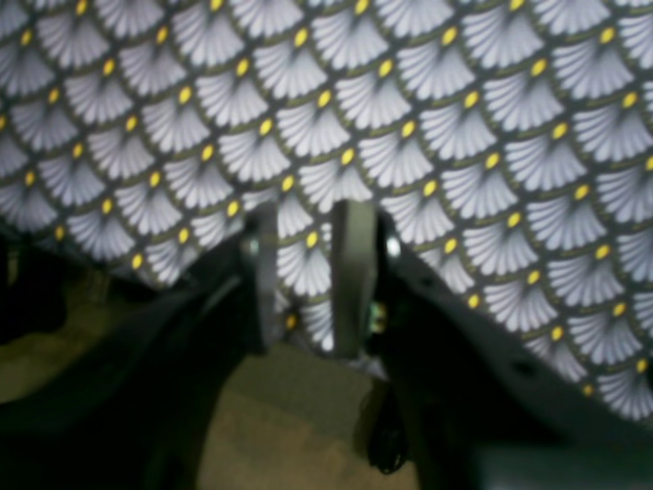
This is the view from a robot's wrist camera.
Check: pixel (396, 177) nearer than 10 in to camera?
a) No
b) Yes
b
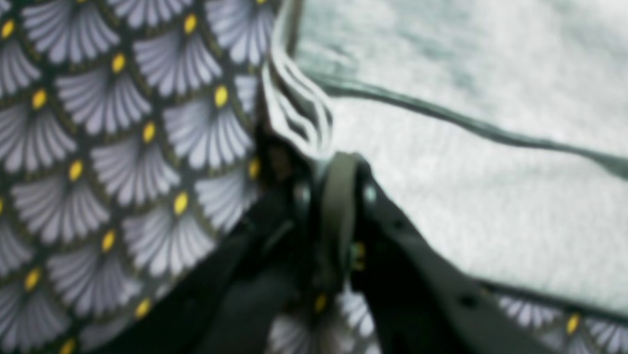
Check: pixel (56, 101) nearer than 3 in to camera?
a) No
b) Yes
a
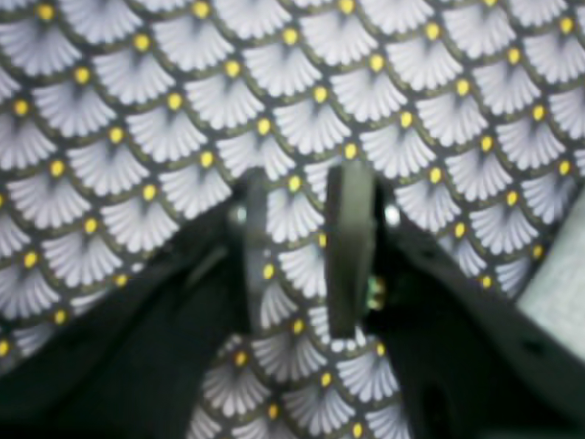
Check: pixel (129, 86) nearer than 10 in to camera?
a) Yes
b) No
a
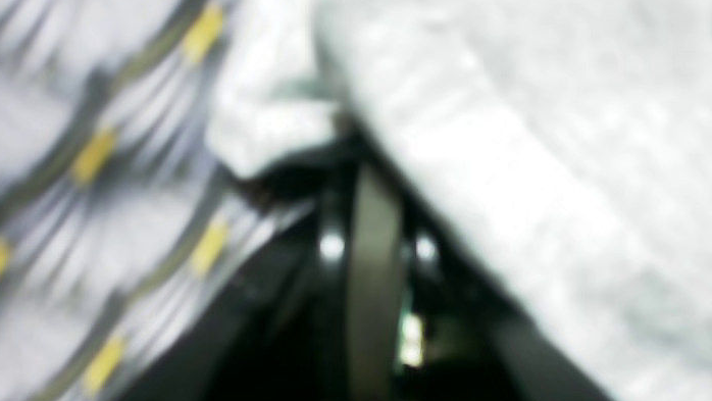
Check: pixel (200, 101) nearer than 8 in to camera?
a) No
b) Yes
b
